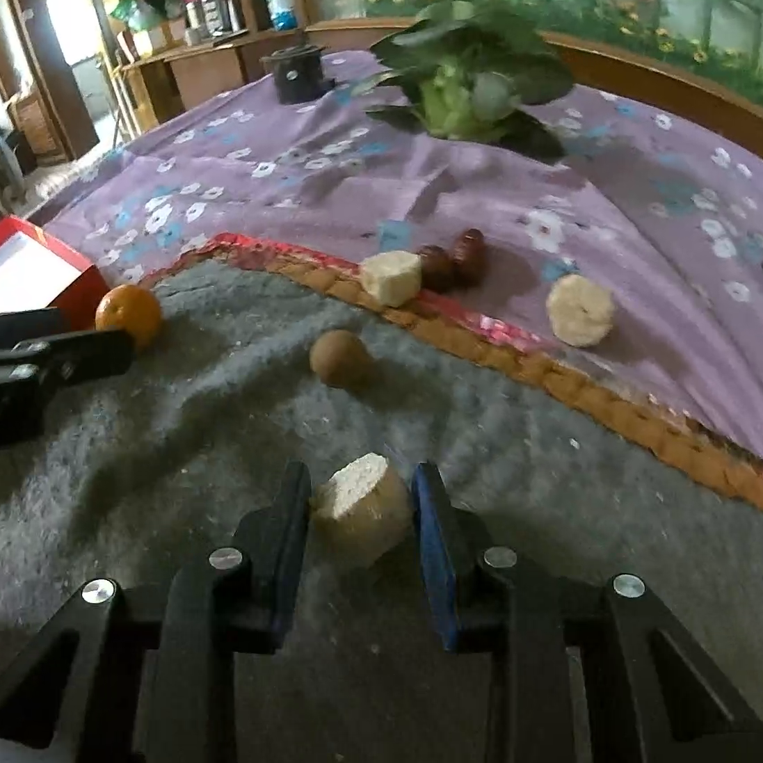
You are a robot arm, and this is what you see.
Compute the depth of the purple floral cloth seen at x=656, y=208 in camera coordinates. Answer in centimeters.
23 centimeters
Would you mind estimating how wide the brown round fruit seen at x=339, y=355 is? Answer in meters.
0.02 meters
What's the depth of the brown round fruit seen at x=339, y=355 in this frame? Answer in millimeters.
147 millimeters
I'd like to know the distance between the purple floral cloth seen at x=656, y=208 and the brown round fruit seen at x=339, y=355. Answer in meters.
0.25 meters
